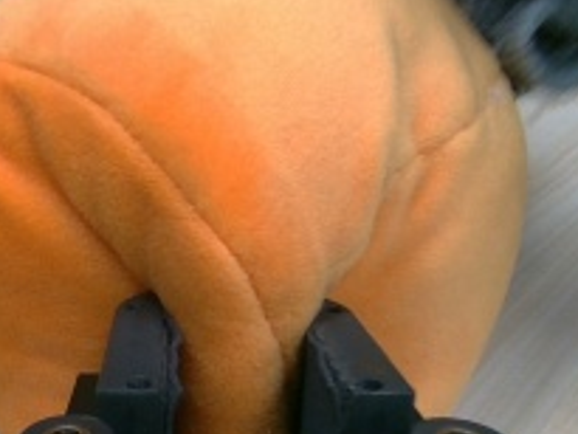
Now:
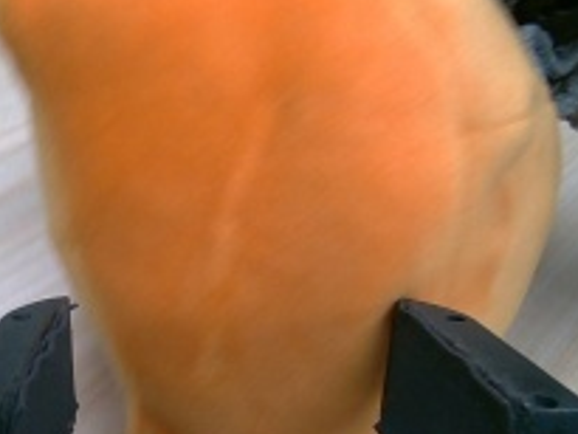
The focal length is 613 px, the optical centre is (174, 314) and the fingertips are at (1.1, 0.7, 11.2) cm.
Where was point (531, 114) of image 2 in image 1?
[481, 120]
